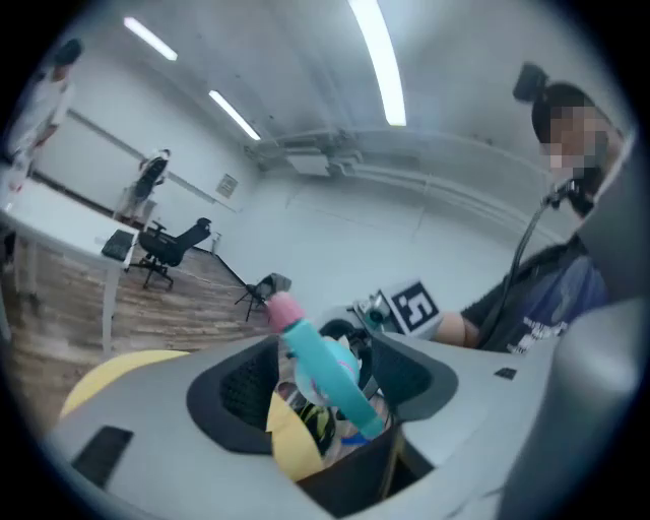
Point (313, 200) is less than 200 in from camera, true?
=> yes
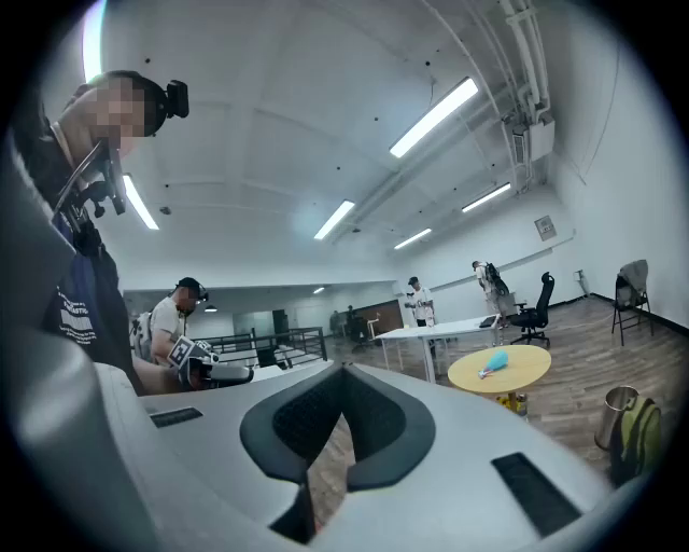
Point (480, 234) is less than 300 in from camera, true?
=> yes
